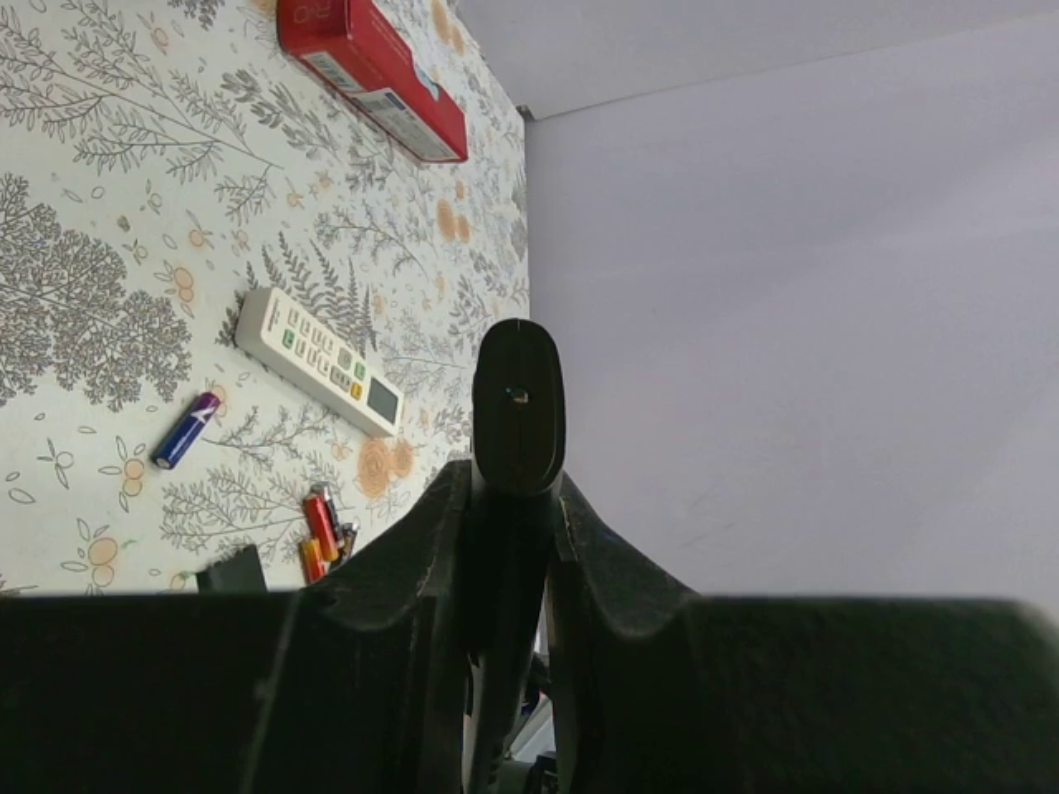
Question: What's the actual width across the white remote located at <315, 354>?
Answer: about 1.5 in

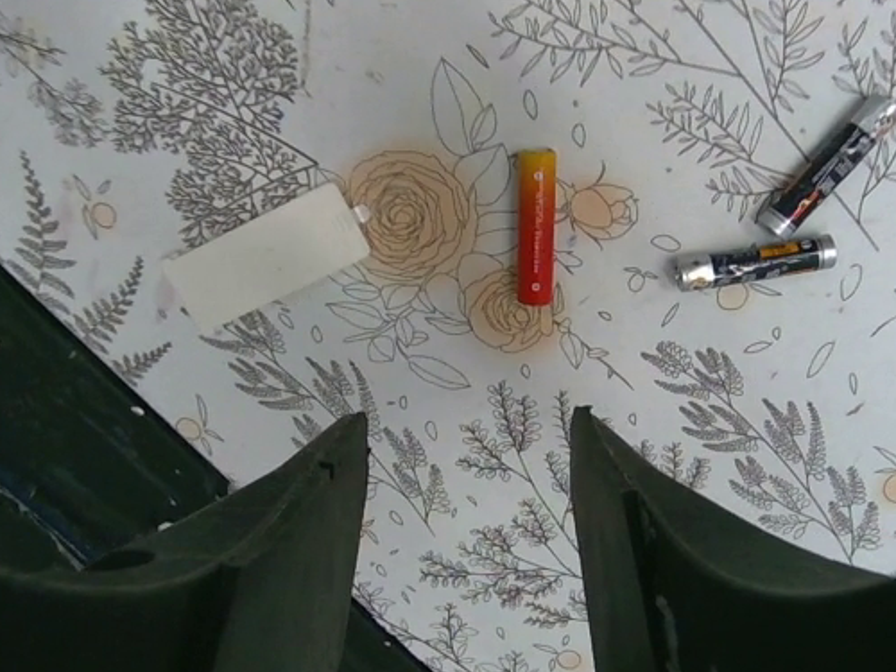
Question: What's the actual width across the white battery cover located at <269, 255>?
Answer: about 0.9 in

